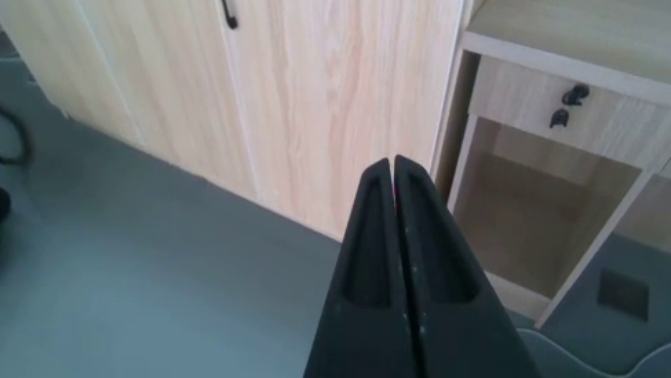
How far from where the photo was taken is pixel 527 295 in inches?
35.57

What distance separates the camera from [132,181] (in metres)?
1.17

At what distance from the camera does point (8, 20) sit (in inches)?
41.74

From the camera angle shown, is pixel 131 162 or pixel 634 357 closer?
pixel 634 357

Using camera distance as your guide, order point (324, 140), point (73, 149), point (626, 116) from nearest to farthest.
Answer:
point (626, 116) → point (324, 140) → point (73, 149)

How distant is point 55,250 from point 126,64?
453 millimetres

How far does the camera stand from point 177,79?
911mm

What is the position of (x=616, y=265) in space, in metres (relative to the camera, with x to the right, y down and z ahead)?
(0.642, 0.177, 1.033)

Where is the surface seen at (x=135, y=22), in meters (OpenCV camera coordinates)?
(-0.369, -0.304, 0.858)

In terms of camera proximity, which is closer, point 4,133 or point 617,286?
point 617,286

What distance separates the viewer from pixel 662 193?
0.98m

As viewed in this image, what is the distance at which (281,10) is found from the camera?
0.69 m

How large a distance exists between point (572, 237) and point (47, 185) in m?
1.22

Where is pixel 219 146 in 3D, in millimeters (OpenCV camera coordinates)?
(-251, -87, 996)

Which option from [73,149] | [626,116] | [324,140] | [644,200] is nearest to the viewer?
[626,116]

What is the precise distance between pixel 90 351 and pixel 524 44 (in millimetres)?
938

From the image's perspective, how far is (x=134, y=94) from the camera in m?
1.02

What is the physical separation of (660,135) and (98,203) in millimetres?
1139

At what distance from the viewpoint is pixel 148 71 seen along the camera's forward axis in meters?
0.94

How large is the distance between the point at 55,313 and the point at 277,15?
29.92 inches

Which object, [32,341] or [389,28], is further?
[32,341]

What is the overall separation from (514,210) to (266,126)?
0.57 m

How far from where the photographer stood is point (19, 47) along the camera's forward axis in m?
1.12
